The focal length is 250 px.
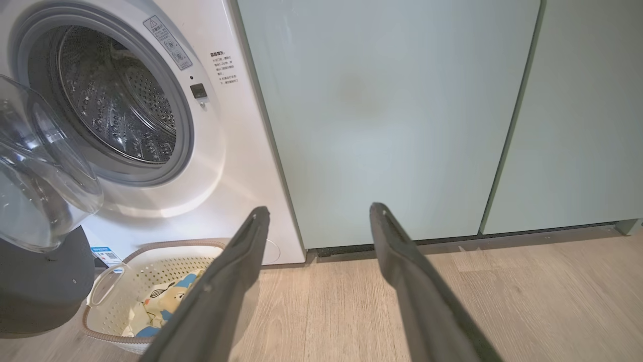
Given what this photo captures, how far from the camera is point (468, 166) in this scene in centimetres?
47.1

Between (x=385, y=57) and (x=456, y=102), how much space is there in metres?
0.144

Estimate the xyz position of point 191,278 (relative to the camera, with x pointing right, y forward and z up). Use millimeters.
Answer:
(-316, 600, -243)

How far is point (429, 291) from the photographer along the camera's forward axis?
6.5 centimetres

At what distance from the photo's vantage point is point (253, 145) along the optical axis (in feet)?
1.479

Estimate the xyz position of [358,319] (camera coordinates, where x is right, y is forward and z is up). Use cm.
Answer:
(8.5, 53.6, -30.4)

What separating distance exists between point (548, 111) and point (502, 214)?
0.236 metres

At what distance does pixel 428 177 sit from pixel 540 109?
214mm

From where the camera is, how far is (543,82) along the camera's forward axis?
15.04 inches

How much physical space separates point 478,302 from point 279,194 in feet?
1.615

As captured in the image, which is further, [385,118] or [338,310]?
[338,310]

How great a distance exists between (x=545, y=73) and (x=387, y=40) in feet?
0.861

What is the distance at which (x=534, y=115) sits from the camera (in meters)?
0.413

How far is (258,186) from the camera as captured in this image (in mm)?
505

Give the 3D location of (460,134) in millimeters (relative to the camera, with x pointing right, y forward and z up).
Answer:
(249, 434, 80)

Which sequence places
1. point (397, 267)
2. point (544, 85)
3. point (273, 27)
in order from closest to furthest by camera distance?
point (397, 267) → point (273, 27) → point (544, 85)

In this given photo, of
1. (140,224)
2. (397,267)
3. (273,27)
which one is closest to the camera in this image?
(397,267)

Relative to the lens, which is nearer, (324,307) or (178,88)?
(178,88)

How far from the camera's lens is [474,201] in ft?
1.707

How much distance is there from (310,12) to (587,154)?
1.883ft

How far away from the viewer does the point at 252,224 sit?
9.3 cm

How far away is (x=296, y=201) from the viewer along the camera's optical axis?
52.7 cm

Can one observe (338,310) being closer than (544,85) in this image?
No
